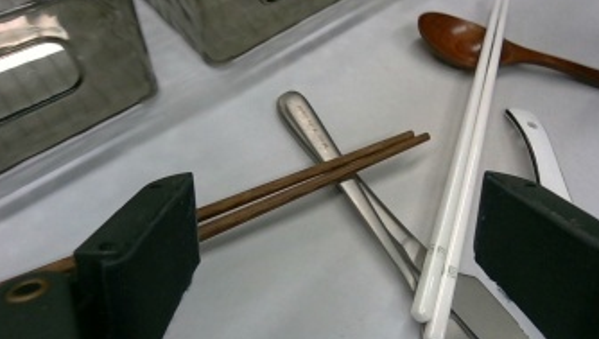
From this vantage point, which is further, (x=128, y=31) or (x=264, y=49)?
(x=264, y=49)

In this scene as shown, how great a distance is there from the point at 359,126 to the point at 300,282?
96 millimetres

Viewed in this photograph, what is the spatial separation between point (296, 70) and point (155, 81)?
83 mm

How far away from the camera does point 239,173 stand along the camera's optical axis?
8.01 inches

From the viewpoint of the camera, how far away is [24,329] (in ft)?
0.175

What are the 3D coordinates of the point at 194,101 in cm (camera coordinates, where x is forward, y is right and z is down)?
(22.3, -6.0, -3.9)

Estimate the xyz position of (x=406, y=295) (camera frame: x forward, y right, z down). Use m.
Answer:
(0.181, 0.050, 0.059)

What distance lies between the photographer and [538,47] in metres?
0.275

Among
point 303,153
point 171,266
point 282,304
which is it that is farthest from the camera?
point 303,153

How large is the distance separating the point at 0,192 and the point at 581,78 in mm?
353

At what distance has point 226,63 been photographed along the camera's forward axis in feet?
0.780

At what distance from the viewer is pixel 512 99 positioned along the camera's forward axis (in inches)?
9.73

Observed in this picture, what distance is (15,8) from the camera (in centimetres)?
14.0

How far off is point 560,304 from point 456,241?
0.400 feet

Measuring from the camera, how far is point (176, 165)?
0.662 feet

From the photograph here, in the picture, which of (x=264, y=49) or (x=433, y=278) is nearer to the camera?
(x=433, y=278)

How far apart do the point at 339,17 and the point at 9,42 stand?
19.3 cm

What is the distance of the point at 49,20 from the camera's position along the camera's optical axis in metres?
0.149

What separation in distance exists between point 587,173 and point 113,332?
0.258 meters

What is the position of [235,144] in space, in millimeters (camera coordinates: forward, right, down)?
(212, -34, -14)

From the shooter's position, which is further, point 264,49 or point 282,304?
point 264,49

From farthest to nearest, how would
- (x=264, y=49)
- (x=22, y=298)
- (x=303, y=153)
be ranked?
(x=264, y=49), (x=303, y=153), (x=22, y=298)

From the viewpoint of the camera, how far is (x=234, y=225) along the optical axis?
17.9cm
